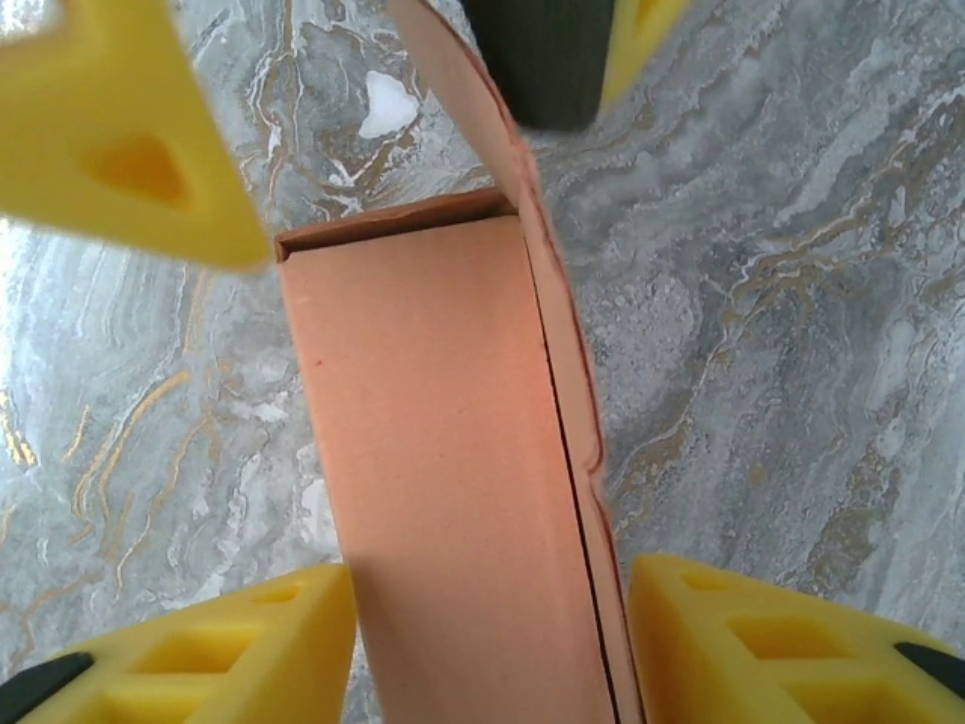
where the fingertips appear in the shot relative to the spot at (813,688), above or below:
Above.
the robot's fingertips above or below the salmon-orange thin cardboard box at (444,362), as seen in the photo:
Below.
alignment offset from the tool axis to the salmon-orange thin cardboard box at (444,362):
Left 0.7cm and up 3.3cm.
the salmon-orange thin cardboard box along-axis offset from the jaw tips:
1.3cm.
